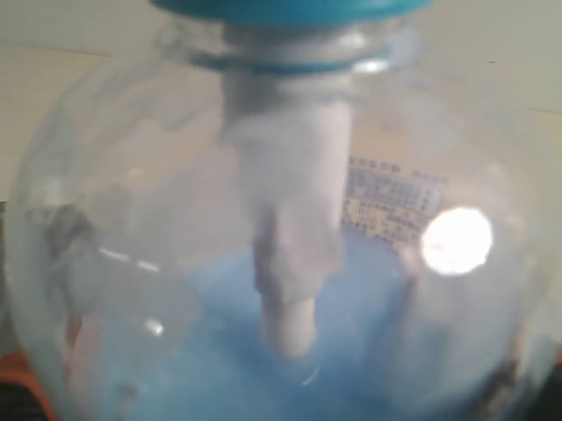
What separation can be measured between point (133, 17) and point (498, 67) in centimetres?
38.7

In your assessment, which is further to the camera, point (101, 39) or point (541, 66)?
point (101, 39)

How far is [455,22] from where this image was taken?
1.340 feet

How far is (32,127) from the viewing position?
42.3cm

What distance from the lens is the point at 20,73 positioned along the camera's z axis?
20.39 inches

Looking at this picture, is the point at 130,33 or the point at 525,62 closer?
the point at 525,62

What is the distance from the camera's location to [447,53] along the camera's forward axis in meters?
0.429

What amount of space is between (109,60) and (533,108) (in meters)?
0.437

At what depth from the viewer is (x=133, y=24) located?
1.617 ft

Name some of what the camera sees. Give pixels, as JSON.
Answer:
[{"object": "bottle", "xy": [281, 262]}]

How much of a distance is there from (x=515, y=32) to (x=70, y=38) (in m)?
0.484

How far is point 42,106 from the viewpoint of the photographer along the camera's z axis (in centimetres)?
45.6

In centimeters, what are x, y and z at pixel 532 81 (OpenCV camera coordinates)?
(24.4, -10.8, 42.1)

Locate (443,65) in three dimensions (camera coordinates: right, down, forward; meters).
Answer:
(0.164, -0.128, 0.434)

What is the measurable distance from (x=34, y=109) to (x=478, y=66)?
1.473ft

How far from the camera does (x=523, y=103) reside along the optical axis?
0.437 metres

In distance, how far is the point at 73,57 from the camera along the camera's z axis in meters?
0.543
